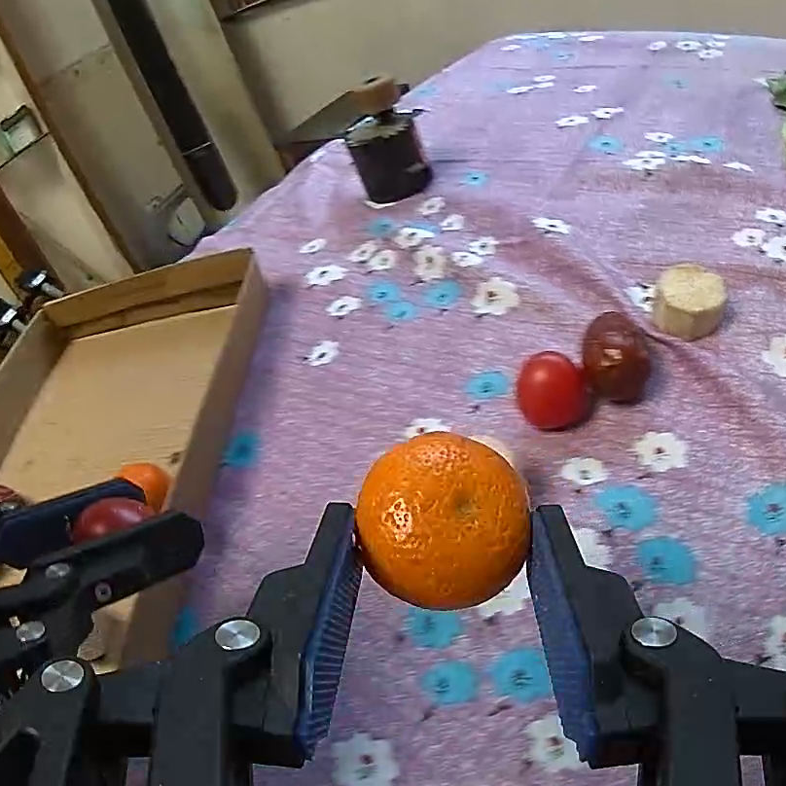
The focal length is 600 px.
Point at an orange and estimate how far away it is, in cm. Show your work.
Location: (445, 519)
Endpoints: (444, 432), (444, 610)
Apparent size = 610 - 432 = 178 px
Real size ~ 3.5 cm
Distance = focal length * real size / apparent size = 600 * 3.5 / 178 = 11.8 cm
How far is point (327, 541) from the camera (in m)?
0.10
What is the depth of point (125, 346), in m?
0.39
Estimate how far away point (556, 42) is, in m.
0.65
